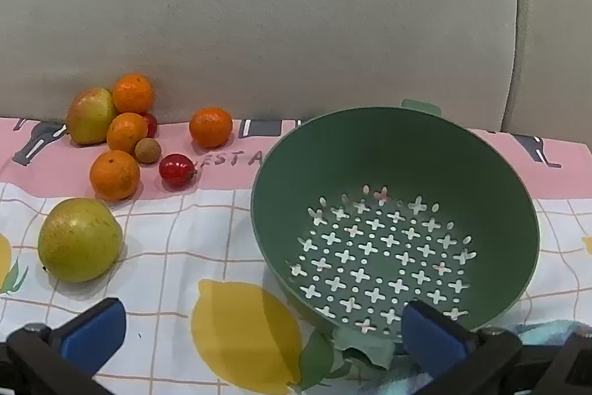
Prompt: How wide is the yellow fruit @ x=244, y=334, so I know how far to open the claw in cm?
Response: 7.8

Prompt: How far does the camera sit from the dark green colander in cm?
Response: 35.7

